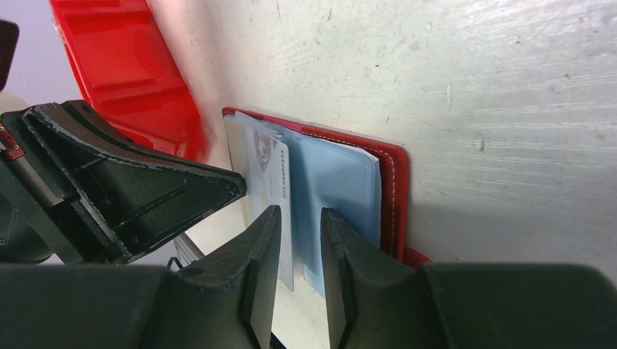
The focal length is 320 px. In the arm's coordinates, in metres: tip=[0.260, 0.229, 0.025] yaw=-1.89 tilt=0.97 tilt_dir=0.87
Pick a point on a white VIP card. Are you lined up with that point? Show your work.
White VIP card: at (257, 152)
Where the gripper would land, going straight down: (329, 198)
Gap right in the picture ~ -0.051 m
Gap up in the picture ~ 0.008 m
Picture right, in the arm's axes = (cos(yaw), sin(yaw)) = (cos(-1.89), sin(-1.89)) = (-0.314, -0.949)
Picture up, in the arm's axes = (-sin(yaw), cos(yaw)) = (0.949, -0.314)
Move = gap right * picture right + gap up * picture up = -0.051 * (-0.314, -0.949) + 0.008 * (0.949, -0.314) = (0.024, 0.046) m
Target = tip + move = (0.260, 0.229) + (0.024, 0.046) = (0.284, 0.275) m
Length of the move = sqrt(0.024**2 + 0.046**2) = 0.052 m
Lined up (within 0.02 m)? 0.052 >= 0.02, so no
